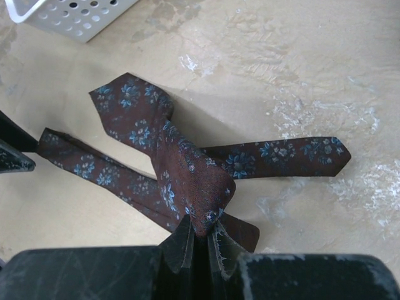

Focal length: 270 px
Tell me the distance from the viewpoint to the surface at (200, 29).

approx. 290 millimetres

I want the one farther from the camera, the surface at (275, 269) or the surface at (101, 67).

the surface at (101, 67)

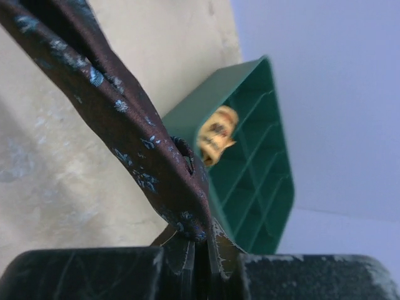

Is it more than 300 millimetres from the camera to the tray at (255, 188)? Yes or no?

yes

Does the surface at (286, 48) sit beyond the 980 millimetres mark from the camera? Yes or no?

no

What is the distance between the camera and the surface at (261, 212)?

approx. 460 millimetres

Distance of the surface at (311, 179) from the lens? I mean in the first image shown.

approx. 239 millimetres

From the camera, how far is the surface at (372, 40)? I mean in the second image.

approx. 409 millimetres

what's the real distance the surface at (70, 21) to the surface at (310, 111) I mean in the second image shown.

approx. 516 millimetres

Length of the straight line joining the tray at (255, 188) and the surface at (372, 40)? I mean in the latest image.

approx. 290 millimetres

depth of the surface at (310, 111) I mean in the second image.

approx. 516 millimetres

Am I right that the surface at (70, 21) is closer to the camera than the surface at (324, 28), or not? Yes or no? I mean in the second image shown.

yes

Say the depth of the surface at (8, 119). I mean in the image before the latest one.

approx. 331 millimetres

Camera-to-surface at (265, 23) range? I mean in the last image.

approx. 478 millimetres

